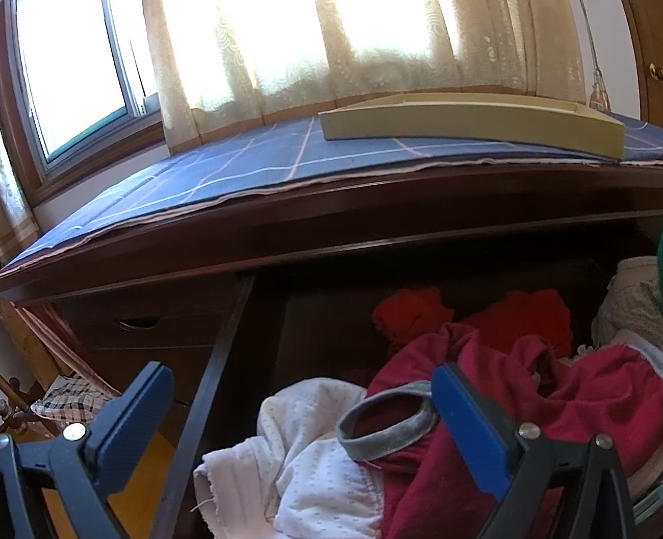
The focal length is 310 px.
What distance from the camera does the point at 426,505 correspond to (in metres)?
0.085

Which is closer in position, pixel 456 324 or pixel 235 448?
pixel 235 448

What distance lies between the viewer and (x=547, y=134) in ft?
0.635

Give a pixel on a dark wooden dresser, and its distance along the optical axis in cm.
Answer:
(361, 213), 20.0 cm

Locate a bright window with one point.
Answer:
[71, 45]

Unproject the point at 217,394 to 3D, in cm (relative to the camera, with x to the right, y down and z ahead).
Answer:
(-6.1, 6.9, 15.2)

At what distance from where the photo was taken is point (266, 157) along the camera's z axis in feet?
0.972

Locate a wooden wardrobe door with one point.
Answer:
(662,45)

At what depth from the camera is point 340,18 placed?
0.533 meters

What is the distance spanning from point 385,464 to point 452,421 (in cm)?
3.9

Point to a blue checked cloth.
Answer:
(219, 167)

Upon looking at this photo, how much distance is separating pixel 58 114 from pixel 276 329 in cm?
123.5

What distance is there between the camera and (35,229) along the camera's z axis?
32.33 inches

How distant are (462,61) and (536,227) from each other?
61.3 centimetres

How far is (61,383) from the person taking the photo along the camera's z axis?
85.3 cm

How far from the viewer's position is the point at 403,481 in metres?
0.101

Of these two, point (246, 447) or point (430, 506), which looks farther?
point (246, 447)

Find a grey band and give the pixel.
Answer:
(391, 442)

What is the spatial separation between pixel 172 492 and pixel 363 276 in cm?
29.0

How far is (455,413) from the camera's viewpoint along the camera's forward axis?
85mm

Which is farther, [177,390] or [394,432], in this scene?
[177,390]

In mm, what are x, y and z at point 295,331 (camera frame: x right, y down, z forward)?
(-35, 60, 298)
